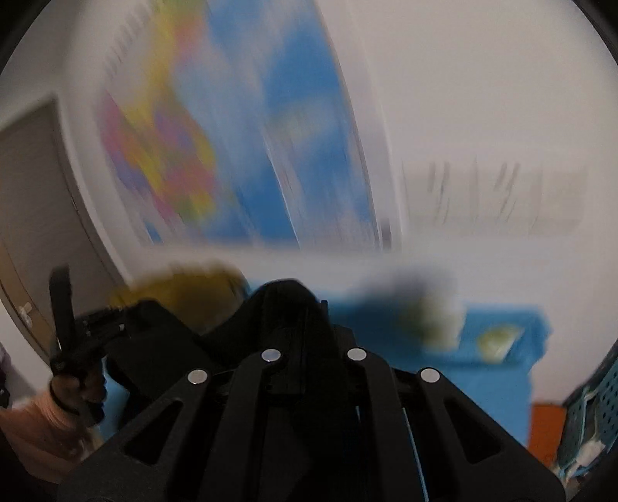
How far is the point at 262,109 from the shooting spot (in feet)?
0.918

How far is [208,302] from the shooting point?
44.0 centimetres

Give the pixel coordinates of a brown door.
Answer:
(35, 212)

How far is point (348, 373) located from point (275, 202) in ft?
1.021

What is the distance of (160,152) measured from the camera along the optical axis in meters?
0.411

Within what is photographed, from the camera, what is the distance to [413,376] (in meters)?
0.073

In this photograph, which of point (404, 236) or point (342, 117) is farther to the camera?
point (404, 236)

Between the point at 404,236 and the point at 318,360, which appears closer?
the point at 318,360

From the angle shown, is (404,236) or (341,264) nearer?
(404,236)

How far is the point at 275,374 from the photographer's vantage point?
7.9 cm

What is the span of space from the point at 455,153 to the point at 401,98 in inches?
3.27

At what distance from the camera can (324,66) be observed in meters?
0.216

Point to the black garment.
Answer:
[286, 309]

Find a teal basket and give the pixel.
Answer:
(591, 425)

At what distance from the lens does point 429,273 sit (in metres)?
0.309

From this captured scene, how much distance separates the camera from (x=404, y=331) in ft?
1.162

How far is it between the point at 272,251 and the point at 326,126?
0.240 metres

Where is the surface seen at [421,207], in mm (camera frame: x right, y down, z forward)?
(133, -50, 266)

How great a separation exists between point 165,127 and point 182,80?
0.115 metres

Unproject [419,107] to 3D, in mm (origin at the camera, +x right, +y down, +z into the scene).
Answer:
(114, -149, 202)
